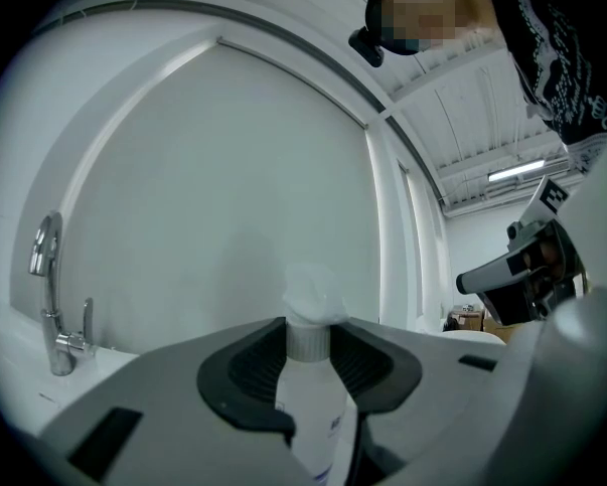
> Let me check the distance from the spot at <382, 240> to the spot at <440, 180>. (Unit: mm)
2431 millimetres
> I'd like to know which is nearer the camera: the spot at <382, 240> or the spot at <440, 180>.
The spot at <382, 240>
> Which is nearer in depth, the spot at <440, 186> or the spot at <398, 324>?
The spot at <398, 324>
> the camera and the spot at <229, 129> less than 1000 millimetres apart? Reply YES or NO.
YES
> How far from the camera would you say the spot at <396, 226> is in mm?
964 millimetres
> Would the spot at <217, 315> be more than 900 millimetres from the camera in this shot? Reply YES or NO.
NO
